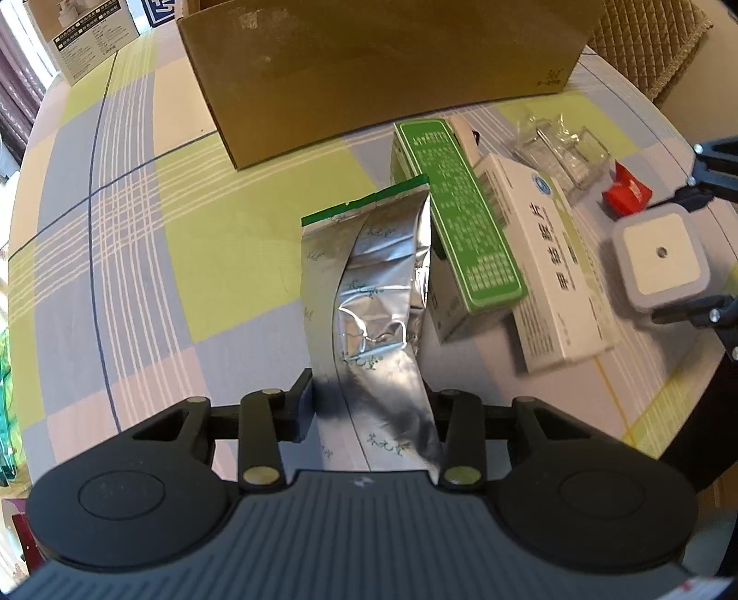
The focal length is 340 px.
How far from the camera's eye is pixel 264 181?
22.4 centimetres

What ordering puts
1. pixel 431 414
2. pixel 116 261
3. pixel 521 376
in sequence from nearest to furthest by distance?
pixel 431 414
pixel 521 376
pixel 116 261

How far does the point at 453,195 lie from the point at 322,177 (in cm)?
10.6

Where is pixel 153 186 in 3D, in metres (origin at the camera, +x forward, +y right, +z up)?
(0.223, -0.165, 0.084)

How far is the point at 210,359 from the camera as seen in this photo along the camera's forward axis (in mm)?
180

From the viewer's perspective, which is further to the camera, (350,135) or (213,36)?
(350,135)

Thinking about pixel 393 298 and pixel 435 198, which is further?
pixel 435 198

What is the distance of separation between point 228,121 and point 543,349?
22.1cm

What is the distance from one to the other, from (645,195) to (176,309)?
0.368 meters

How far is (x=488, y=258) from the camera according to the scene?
0.469ft

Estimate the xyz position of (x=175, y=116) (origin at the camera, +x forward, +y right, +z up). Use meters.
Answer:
(0.252, -0.174, 0.164)

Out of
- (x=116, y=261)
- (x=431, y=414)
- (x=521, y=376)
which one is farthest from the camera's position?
(x=116, y=261)

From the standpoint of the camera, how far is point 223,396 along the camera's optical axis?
0.567ft

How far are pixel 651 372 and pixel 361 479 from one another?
0.781 feet

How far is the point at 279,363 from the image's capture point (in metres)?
0.181

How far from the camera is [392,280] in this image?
0.118m

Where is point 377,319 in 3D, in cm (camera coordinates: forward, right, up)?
(11.5, 0.4, -0.8)

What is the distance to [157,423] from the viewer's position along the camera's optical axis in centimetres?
7.5

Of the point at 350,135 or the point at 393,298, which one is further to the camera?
the point at 350,135

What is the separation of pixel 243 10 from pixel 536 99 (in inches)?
10.93

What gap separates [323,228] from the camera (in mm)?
148

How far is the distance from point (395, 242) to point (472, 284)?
0.129 ft

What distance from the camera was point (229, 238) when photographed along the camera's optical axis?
0.681 feet
